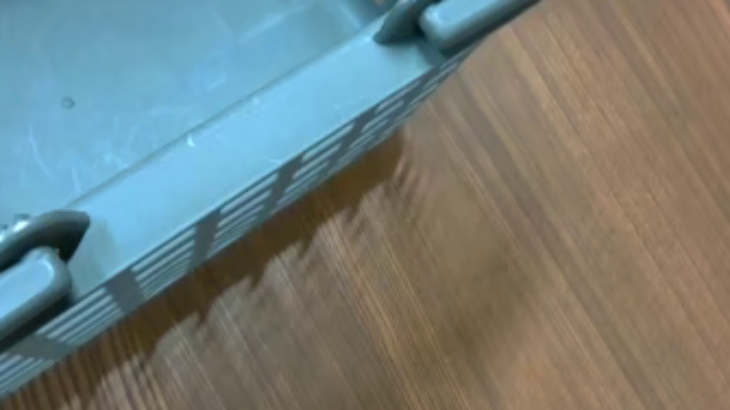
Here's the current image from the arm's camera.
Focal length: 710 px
Any idea how far pixel x=46, y=302 is from pixel x=604, y=75? Answer in inches.

18.5

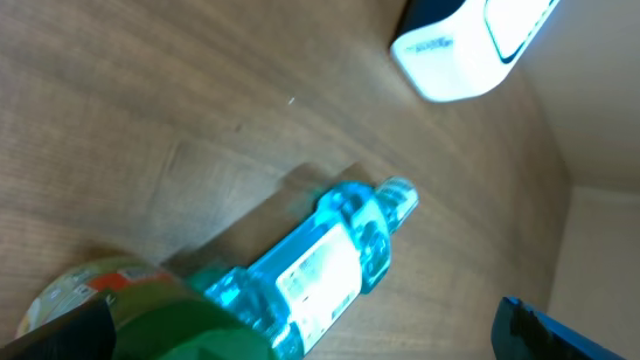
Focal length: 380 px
Any idea how far pixel x=314, y=116 is from pixel x=612, y=198? Answer in inches.

35.2

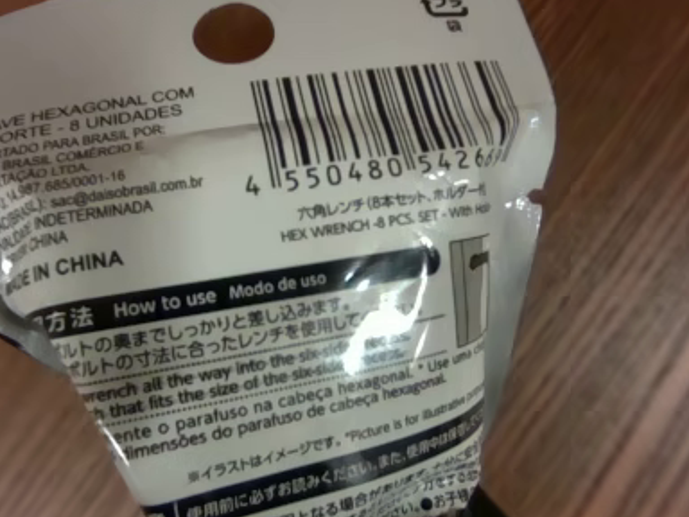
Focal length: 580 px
Any idea how far pixel x=596, y=374 is from pixel x=72, y=501? Answer in inches.

4.3

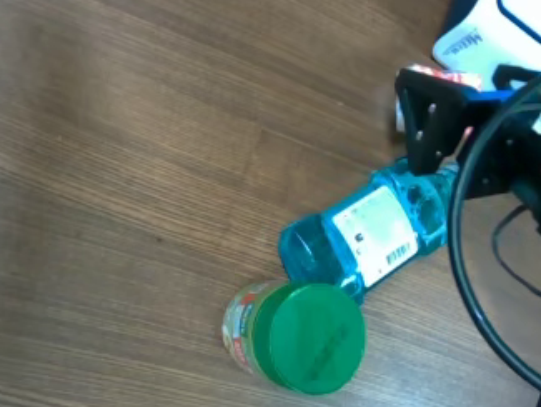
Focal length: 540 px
Any idea how far pixel x=177, y=259 is from pixel x=55, y=154? Answer in inches.

4.1

